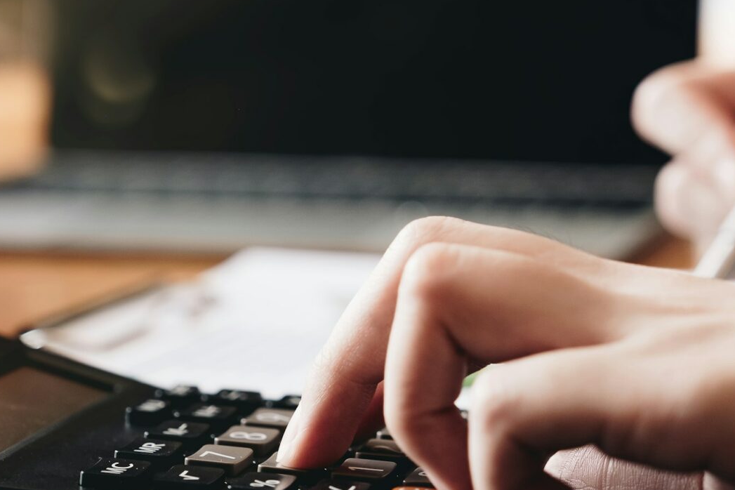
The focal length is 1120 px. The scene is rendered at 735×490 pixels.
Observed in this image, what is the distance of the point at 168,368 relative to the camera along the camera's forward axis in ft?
1.65

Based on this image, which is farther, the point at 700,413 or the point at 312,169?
the point at 312,169

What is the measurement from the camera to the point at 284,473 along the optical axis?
1.08 ft

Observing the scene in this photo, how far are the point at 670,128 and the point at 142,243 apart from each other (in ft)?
1.21

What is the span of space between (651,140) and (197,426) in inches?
19.5

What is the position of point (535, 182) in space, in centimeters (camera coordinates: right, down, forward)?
(13, -5, 88)

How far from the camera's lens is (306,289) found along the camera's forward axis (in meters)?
0.65

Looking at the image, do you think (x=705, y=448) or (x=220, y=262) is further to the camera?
(x=220, y=262)

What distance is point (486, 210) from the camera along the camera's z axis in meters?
0.86

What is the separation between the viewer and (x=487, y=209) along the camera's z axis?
0.86m

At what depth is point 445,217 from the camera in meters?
0.36

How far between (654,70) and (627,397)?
629mm

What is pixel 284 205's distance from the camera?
89 cm

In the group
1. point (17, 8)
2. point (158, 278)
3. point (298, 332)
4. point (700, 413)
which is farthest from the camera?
point (17, 8)

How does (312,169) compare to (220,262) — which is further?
(312,169)

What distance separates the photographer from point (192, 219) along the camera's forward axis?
2.79 feet

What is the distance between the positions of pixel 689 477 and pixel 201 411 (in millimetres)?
163

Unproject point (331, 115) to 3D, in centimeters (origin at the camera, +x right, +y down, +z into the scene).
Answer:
(-3, -11, 92)

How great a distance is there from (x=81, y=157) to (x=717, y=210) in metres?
0.54

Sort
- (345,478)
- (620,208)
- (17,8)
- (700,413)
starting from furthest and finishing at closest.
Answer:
(17,8)
(620,208)
(345,478)
(700,413)

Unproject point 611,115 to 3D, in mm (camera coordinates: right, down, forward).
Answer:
(191, -102, 870)

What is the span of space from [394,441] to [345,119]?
579mm

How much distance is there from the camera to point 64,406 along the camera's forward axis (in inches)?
15.6
